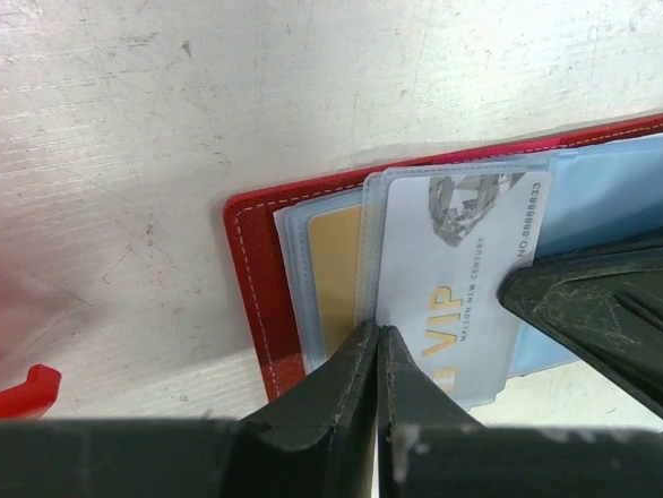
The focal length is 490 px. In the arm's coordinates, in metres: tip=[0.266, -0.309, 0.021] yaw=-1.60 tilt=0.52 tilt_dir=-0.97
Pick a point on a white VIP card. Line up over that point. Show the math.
White VIP card: at (462, 217)
Going straight down, the gripper lands at: (362, 309)
Gap right in the picture ≈ 0.029 m
Gap up in the picture ≈ 0.032 m
Picture right, in the arm's axes = (cos(yaw), sin(yaw)) = (cos(-1.60), sin(-1.60)) = (-0.029, -1.000)
Picture up, in the arm's axes = (-sin(yaw), cos(yaw)) = (1.000, -0.029)
Move = gap right · picture right + gap up · picture up = 0.029 · (-0.029, -1.000) + 0.032 · (1.000, -0.029) = (0.031, -0.030) m
Goal = tip + move = (0.266, -0.309) + (0.031, -0.030) = (0.297, -0.339) m
Length of the move = √(0.031² + (-0.030)²) = 0.043 m
Lined up already (within 0.02 m)? 0.043 ≥ 0.02, so no
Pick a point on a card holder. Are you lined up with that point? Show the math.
Card holder: at (251, 206)
Going straight down, the gripper lands at: (362, 309)
Gap right in the picture ≈ -0.029 m
Gap up in the picture ≈ 0.043 m
Picture right, in the arm's axes = (cos(yaw), sin(yaw)) = (cos(-1.60), sin(-1.60)) = (-0.029, -1.000)
Picture up, in the arm's axes = (-sin(yaw), cos(yaw)) = (1.000, -0.029)
Move = gap right · picture right + gap up · picture up = -0.029 · (-0.029, -1.000) + 0.043 · (1.000, -0.029) = (0.044, 0.028) m
Goal = tip + move = (0.266, -0.309) + (0.044, 0.028) = (0.310, -0.281) m
Length of the move = √(0.044² + 0.028²) = 0.052 m
Lined up (within 0.02 m)? 0.052 ≥ 0.02, so no
